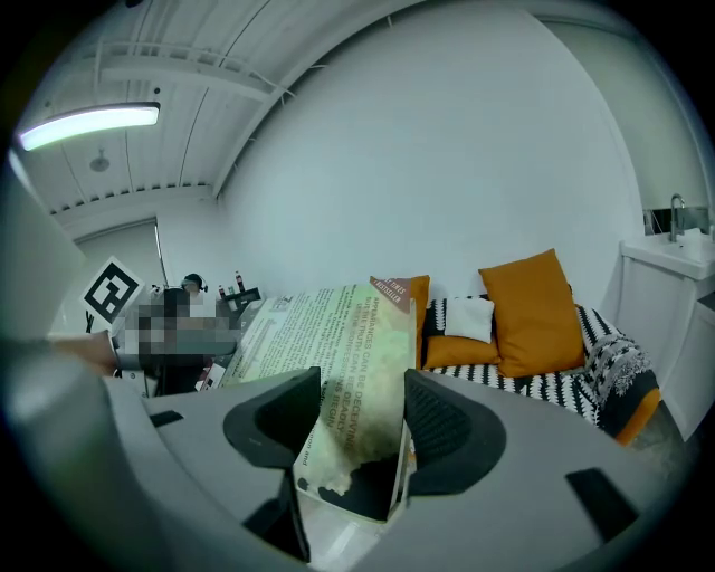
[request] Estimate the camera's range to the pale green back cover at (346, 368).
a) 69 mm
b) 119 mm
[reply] b
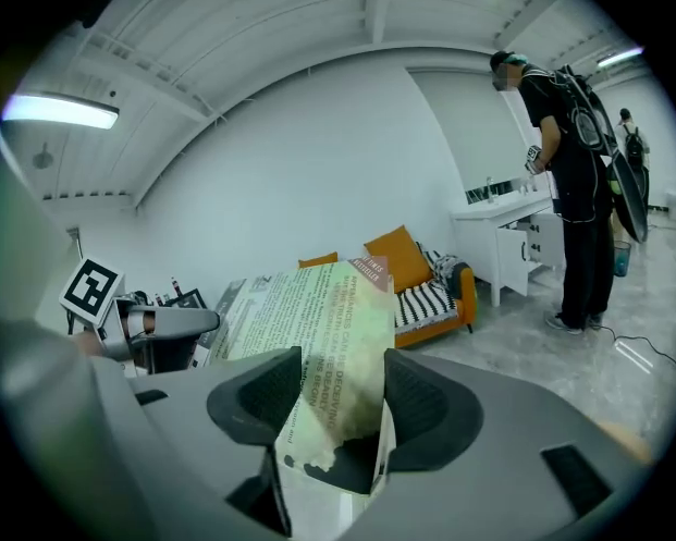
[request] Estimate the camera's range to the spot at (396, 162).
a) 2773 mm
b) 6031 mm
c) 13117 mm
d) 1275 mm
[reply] d
